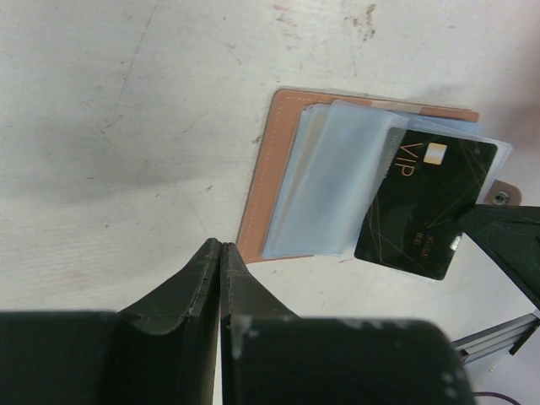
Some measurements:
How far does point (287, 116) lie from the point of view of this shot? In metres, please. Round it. Approx. 0.18 m.
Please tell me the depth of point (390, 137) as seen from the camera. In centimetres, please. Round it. Approx. 21 cm.
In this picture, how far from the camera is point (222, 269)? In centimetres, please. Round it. Approx. 11 cm.
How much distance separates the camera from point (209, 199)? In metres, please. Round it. Approx. 0.19 m.
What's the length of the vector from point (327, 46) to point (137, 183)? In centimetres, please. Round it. Approx. 11 cm.
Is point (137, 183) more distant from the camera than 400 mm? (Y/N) N.
